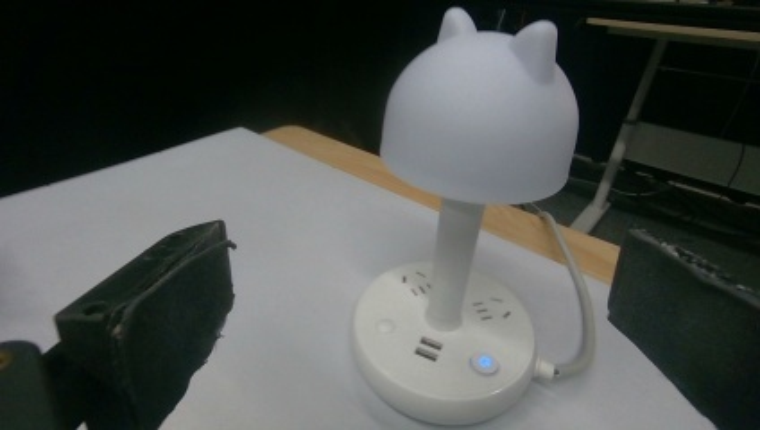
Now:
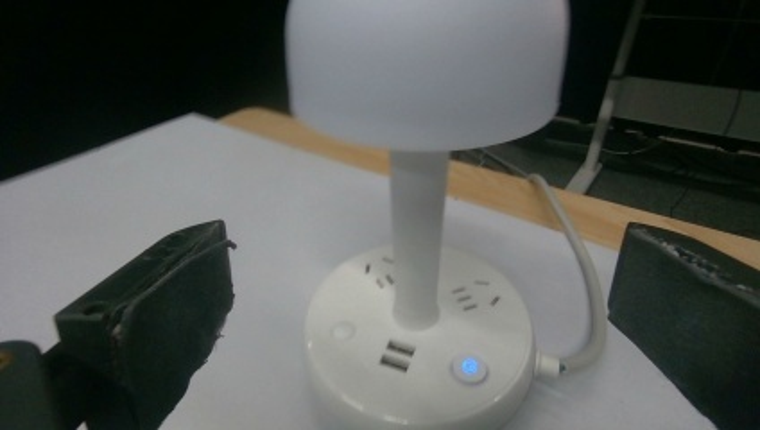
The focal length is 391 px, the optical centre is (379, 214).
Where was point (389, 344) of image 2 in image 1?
[422, 340]
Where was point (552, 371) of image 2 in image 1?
[548, 374]
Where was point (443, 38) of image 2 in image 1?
[499, 136]
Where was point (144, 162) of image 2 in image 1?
[202, 168]
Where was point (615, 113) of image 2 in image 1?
[627, 156]
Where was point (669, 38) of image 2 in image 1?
[683, 90]
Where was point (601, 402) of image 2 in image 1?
[585, 403]
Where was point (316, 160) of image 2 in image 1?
[354, 181]
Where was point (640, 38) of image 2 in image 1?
[655, 87]
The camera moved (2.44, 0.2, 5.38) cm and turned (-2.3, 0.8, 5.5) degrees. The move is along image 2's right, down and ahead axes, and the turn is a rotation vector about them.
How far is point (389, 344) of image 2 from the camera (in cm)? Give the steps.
Match in image 1: (422, 340)
Lens distortion: small
Without the rotation = (422, 340) rotated by (2.3, -0.8, -5.5) degrees = (427, 318)
Disparity in x = 427 - 389 = 38 px
Pixels from centre = 427 - 379 = 48 px
Depth = (focal length × move right - pixels from centre × move ahead) / disparity = (391 × 2.44 - 48 × 5.38) / 38 = (954.04 - 258.24) / 38 = 695.8 / 38 = 18.3 cm
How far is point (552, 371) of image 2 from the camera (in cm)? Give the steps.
Match in image 1: (548, 374)
Lens distortion: small
Without the rotation = (548, 374) rotated by (2.3, -0.8, -5.5) degrees = (553, 339)
Disparity in y = 339 - 371 = -32 px
Pixels from centre = 339 - 214 = 125 px
Depth = (focal length × move down - pixels from centre × move ahead) / disparity = (391 × 0.2 - 125 × 5.38) / (-32) = (78.2 - 672.5) / (-32) = -594.3 / (-32) = 18.6 cm
